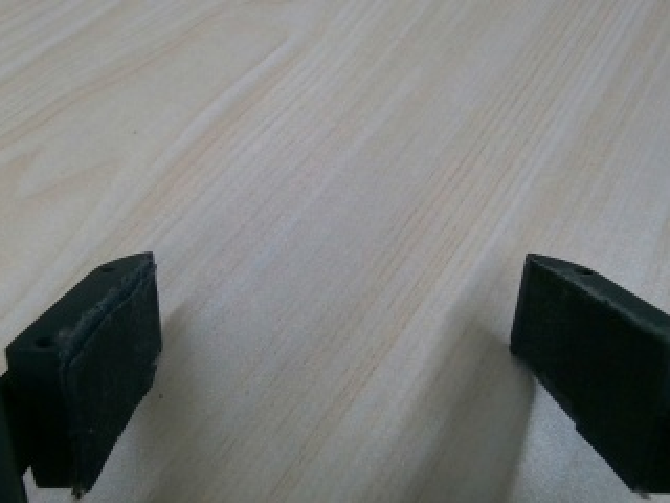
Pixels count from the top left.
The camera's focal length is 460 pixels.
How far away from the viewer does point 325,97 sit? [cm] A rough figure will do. around 14 cm
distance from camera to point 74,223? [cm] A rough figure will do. around 11 cm
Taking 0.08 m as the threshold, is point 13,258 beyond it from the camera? yes
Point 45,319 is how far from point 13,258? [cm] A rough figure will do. around 6 cm
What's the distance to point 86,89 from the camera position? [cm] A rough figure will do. around 14 cm
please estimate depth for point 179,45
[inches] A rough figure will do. around 6 in
